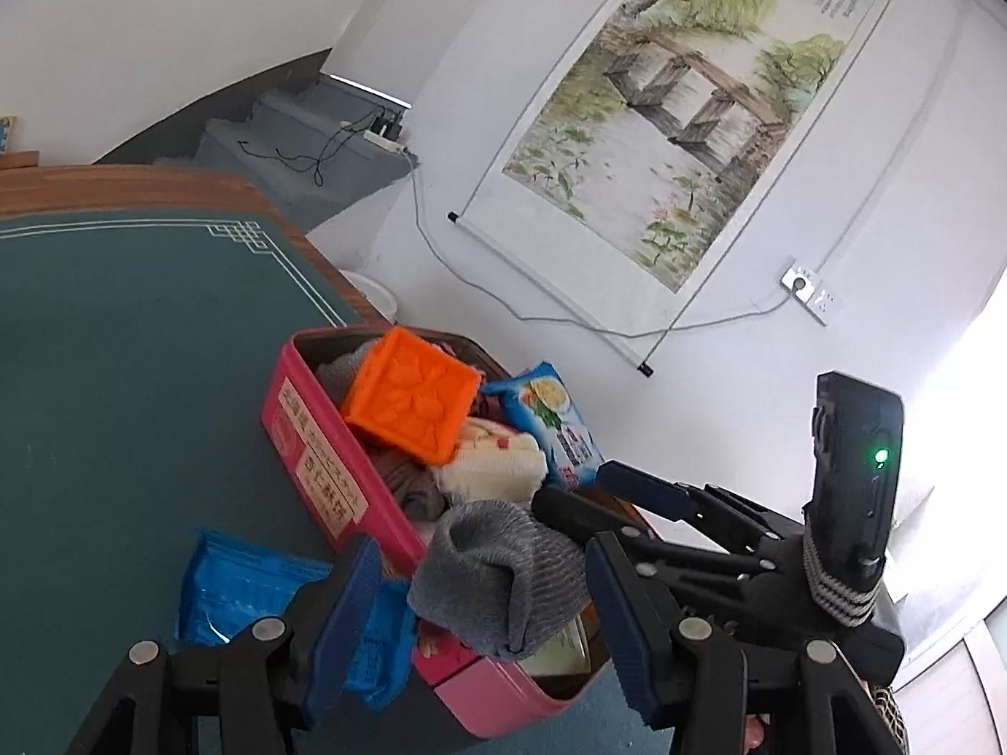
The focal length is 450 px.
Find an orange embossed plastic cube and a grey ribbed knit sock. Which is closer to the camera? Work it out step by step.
Orange embossed plastic cube: pixel (411, 404), depth ≈ 21.6 cm
Grey ribbed knit sock: pixel (495, 579), depth ≈ 14.4 cm
Depths: 14.4 < 21.6
Answer: grey ribbed knit sock
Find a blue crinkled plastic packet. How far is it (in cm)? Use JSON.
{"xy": [236, 587], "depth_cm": 15.8}
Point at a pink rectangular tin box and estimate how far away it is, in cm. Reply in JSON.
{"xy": [313, 452], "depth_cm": 22.5}
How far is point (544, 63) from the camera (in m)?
1.045
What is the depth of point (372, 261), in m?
1.543
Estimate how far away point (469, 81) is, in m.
1.184
